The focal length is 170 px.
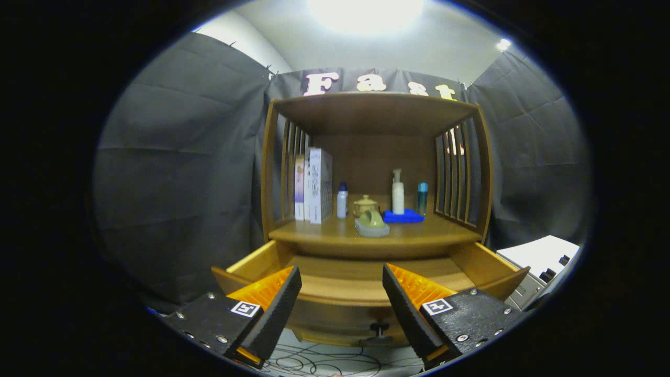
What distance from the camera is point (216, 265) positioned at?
26.96 inches

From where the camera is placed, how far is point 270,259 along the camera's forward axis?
0.35 meters

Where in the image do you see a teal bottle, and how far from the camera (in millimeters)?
[422, 198], 548 millimeters

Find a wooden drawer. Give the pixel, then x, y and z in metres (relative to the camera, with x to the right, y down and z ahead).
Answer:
(246, 264), at (-0.177, 0.151, 0.266)

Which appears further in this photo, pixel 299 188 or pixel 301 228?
pixel 299 188

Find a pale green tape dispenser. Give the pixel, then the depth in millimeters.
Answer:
(372, 223), 388 millimeters

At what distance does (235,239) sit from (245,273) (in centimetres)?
72.5

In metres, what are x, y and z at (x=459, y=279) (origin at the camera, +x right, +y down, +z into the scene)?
(0.292, 0.235, 0.292)

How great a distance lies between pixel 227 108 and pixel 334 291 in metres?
1.19

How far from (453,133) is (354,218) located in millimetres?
482

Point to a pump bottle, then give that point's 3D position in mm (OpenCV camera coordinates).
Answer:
(398, 191), at (203, -14, 573)

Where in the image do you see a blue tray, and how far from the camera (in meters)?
(404, 216), 0.499 meters

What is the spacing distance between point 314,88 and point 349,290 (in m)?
1.47

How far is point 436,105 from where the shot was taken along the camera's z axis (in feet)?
1.06

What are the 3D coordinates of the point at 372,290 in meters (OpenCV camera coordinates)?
(0.071, 0.237, 0.313)

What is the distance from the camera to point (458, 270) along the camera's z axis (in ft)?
1.08

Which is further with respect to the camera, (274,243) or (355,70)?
(355,70)

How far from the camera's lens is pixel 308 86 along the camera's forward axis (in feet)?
3.69

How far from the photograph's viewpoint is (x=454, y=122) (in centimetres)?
40.4

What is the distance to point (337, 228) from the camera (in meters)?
0.45

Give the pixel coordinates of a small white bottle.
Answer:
(342, 200)

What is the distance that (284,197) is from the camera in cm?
47.2

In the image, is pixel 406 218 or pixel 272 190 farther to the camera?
pixel 406 218
